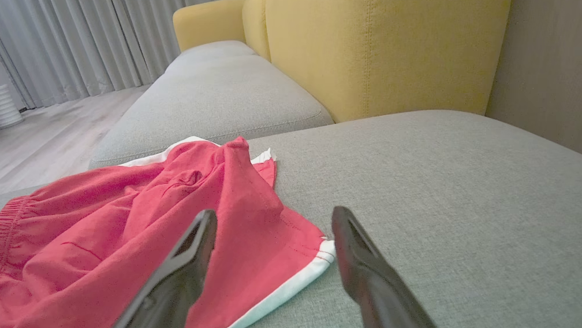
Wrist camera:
camera-nearest of the spot at pixel (x=402, y=300) and the spot at pixel (x=21, y=132): the spot at pixel (x=402, y=300)
the spot at pixel (x=182, y=34) distance from viewpoint: 2.61 meters
nearer of the spot at pixel (x=235, y=39) and the spot at pixel (x=411, y=235): the spot at pixel (x=411, y=235)
depth at the spot at pixel (x=23, y=125): 2.48 meters
distance camera to the spot at pixel (x=364, y=247): 0.09 meters
